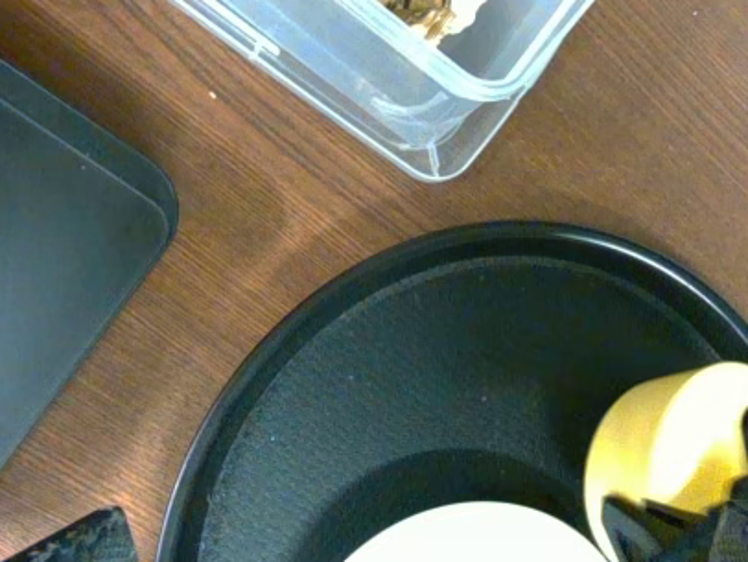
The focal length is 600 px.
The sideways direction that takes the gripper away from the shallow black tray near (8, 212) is right.
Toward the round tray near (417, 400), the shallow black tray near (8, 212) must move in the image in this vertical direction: down.
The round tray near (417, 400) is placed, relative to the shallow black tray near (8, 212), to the right in this shot.
